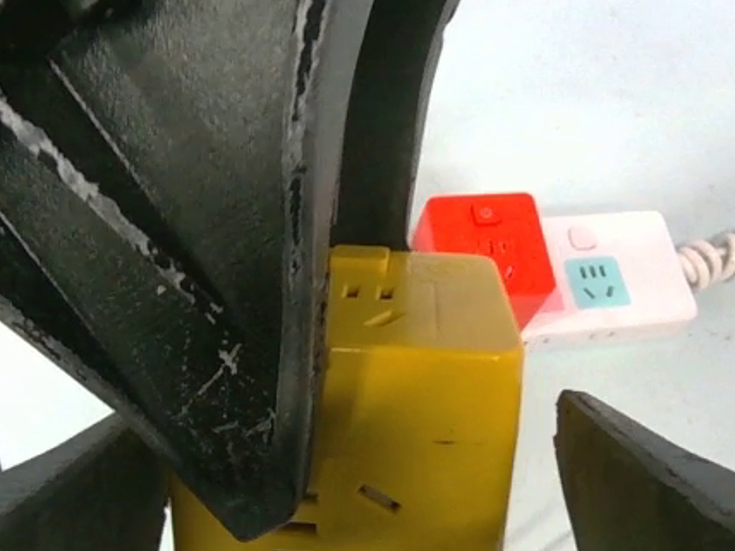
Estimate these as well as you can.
1. A point further along the ray from the red socket cube located at (474, 225) past the white power strip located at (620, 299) lies on which side of the white power strip, left or right? Answer in JSON.
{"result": "right"}
2. Suppose the white power strip gets towed away from the red socket cube located at (474, 225). Which side of the white power strip is at the back, left or right? Answer in JSON.
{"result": "left"}
